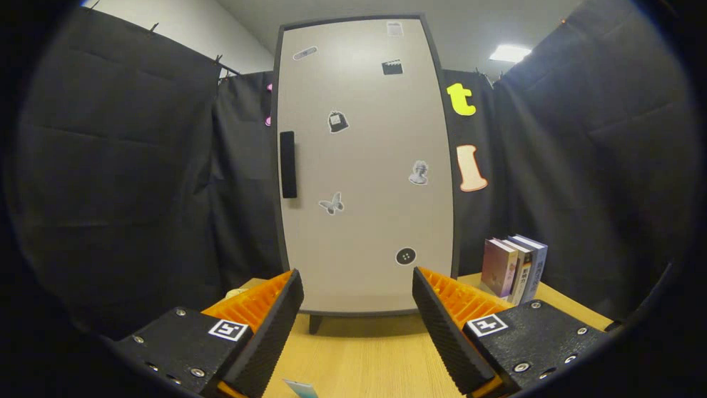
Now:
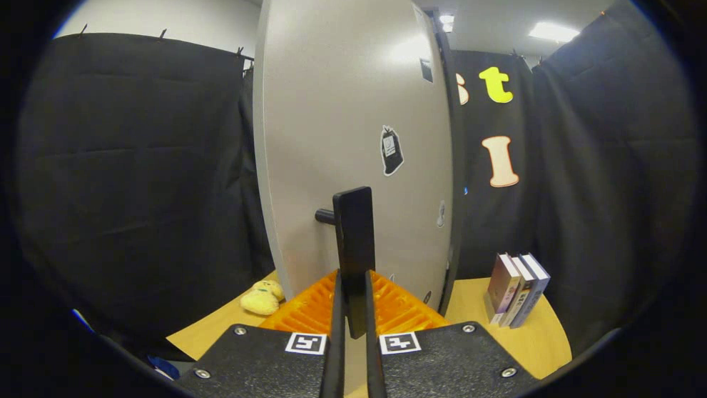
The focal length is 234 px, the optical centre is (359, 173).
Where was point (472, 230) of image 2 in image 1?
hidden
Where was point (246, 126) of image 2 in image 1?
[214, 136]
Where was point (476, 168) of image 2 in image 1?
hidden
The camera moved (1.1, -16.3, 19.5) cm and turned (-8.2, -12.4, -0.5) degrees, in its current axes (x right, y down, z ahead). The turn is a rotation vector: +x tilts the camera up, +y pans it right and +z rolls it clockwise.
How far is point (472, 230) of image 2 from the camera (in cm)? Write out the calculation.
Same point in image 1: hidden, so can't triangulate
Estimated depth ≈ 115.7 cm
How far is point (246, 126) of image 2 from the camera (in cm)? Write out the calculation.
Same point in image 1: (214, 136)
Lens distortion: too large to triangulate
Estimated depth ≈ 120.5 cm
